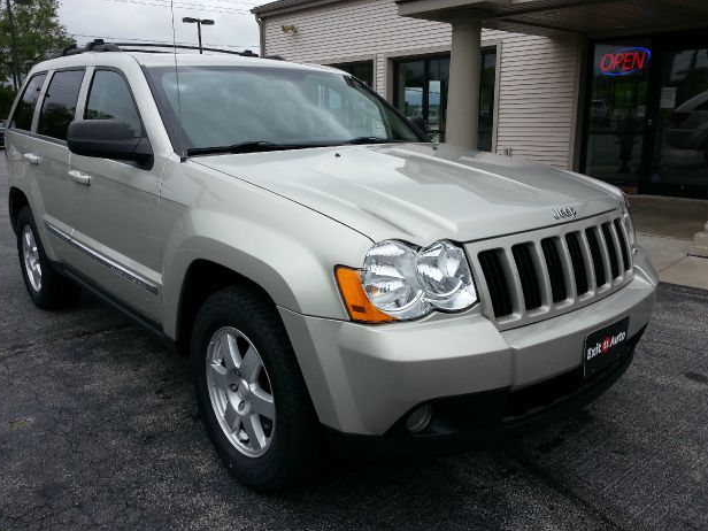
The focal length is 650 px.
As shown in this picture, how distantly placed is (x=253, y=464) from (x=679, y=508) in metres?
1.64

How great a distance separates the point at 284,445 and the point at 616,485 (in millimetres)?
1380

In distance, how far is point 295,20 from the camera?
1582 centimetres

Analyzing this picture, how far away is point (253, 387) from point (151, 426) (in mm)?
940

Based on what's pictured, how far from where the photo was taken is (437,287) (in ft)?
6.86

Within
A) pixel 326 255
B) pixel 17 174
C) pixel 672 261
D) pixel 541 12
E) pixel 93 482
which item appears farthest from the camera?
pixel 541 12

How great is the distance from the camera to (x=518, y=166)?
317cm

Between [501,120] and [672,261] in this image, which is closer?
[672,261]

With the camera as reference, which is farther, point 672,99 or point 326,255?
point 672,99

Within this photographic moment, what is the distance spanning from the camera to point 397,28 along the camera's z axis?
13.3 meters

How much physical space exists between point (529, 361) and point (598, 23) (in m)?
8.91

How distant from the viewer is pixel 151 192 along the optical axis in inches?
116

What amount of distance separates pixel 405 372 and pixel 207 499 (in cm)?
112

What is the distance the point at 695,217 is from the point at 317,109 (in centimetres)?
702

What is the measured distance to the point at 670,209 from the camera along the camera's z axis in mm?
9265

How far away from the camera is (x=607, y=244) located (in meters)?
2.73

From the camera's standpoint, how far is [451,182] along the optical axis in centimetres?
264

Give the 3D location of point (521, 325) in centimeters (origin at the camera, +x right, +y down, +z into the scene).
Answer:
(57, 21, 220)

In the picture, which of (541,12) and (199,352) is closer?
(199,352)

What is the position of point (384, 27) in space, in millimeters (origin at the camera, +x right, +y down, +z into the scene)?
(640, -5010, 13598)

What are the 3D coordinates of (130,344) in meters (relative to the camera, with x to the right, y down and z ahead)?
(-1.46, 0.52, 4.25)

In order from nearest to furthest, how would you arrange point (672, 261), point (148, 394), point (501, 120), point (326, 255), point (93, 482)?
point (326, 255)
point (93, 482)
point (148, 394)
point (672, 261)
point (501, 120)

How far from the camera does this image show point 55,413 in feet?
10.8
